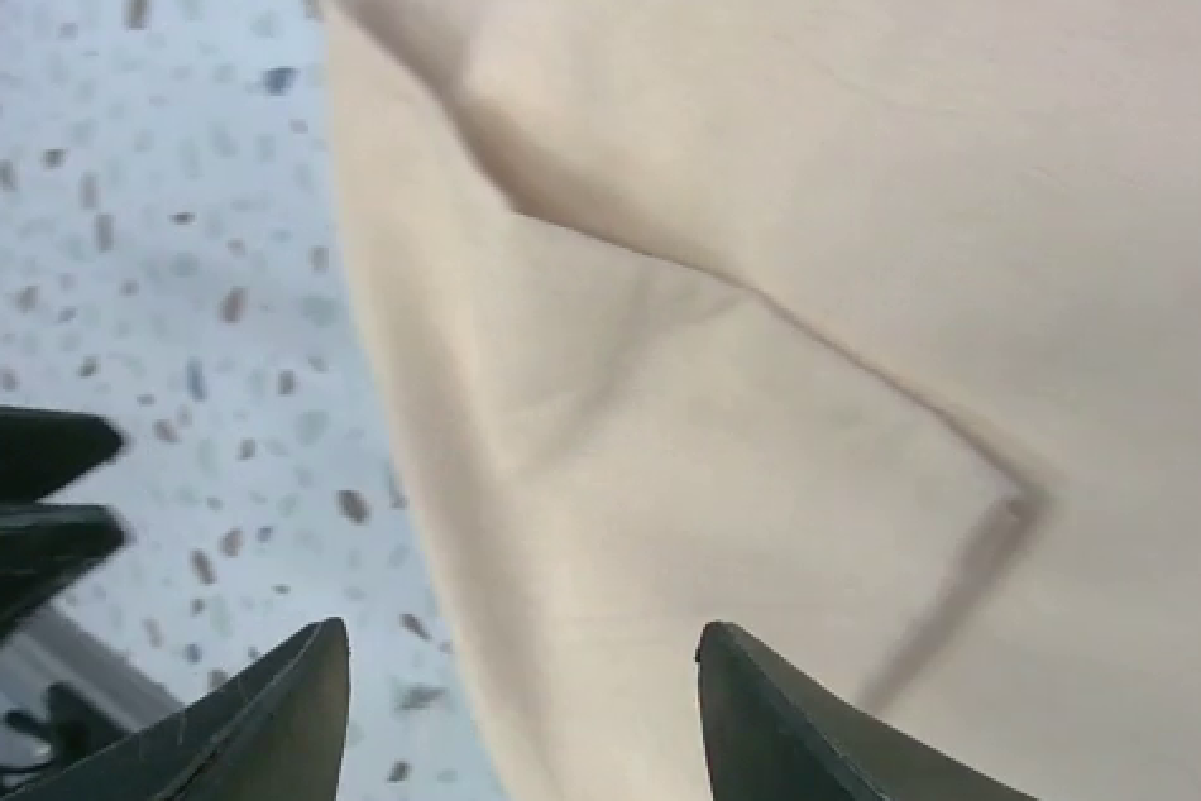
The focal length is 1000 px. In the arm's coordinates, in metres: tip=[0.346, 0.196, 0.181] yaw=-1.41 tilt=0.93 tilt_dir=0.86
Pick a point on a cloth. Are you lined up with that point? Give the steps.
Cloth: pixel (833, 269)
Going straight down, the gripper lands at: (807, 536)
Error right in the image: about 0.003 m
Error up in the image: about 0.057 m
Image right, in the arm's axes = (cos(yaw), sin(yaw)) = (cos(-1.41), sin(-1.41)) = (0.160, -0.987)
Image up, in the arm's axes = (-sin(yaw), cos(yaw)) = (0.987, 0.160)
Move = error right * image right + error up * image up = 0.003 * (0.160, -0.987) + 0.057 * (0.987, 0.160) = (0.057, 0.006) m
Target = tip + move = (0.346, 0.196) + (0.057, 0.006) = (0.403, 0.202) m
Distance to move = sqrt(0.057^2 + 0.006^2) = 0.057 m
Lined up (within 0.02 m)? 0.057 >= 0.02, so no
